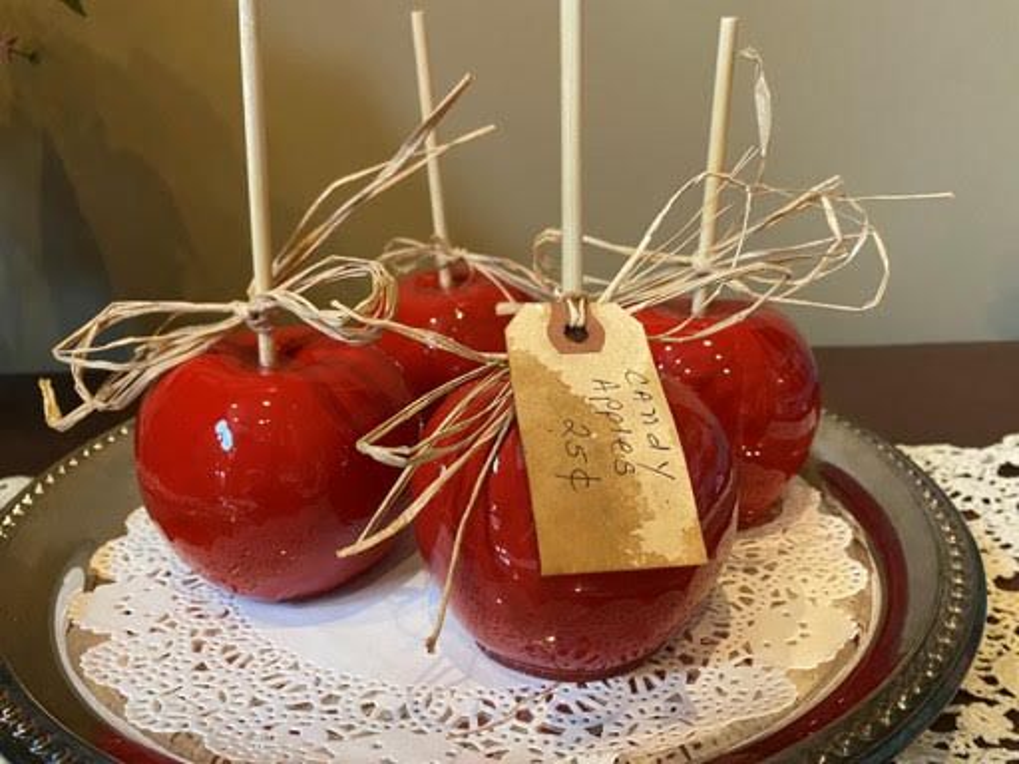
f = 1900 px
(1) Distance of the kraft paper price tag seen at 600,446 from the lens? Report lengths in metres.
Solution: Around 0.443 metres.
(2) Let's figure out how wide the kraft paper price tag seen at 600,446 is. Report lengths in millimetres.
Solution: About 35 millimetres, judging by the image.
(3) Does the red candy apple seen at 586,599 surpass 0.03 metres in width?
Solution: yes
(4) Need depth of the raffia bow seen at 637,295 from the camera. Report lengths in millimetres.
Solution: I'd say 501 millimetres.
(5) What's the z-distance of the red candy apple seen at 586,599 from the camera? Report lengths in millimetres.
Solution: The red candy apple seen at 586,599 sits about 446 millimetres away.
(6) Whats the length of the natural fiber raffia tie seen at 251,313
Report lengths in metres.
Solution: Estimated 0.138 metres.
